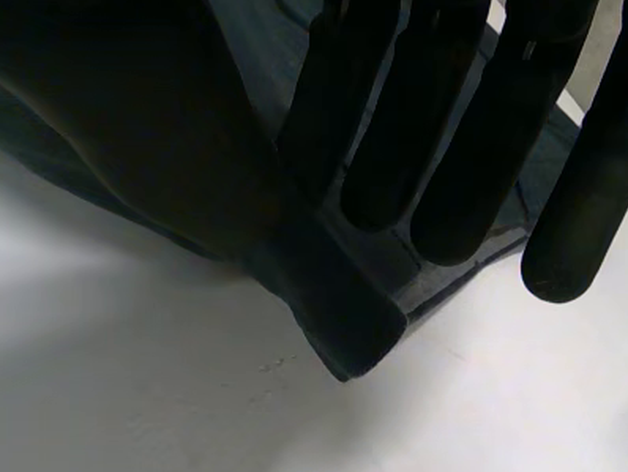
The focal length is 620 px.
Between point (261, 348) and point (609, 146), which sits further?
point (261, 348)

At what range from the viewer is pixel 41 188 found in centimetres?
17.8

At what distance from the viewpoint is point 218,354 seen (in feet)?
0.589

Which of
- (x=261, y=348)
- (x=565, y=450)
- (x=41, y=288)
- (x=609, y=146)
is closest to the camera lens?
(x=609, y=146)

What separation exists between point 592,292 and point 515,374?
135mm

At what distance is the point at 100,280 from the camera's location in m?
0.172

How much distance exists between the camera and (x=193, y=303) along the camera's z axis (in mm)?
185

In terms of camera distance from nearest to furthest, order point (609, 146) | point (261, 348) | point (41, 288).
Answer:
point (609, 146), point (41, 288), point (261, 348)

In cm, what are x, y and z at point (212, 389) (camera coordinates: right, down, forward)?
(-2.8, 4.2, 17.1)

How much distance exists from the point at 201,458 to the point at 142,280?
0.174 feet

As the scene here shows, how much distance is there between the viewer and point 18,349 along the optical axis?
148mm

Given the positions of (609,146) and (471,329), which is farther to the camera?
(471,329)

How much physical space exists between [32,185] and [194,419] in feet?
0.255

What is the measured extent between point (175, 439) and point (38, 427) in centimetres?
3.2

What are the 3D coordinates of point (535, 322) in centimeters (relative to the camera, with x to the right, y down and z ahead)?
(11.1, 4.3, 30.0)

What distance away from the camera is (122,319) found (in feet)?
0.551

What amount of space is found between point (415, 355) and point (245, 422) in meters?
0.084

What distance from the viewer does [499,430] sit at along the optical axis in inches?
9.22

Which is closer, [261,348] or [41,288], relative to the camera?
[41,288]

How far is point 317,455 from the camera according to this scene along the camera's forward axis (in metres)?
0.178

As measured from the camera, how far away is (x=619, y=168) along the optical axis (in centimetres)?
12.0

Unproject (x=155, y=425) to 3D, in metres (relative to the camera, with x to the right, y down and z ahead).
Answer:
(-0.039, 0.047, 0.155)
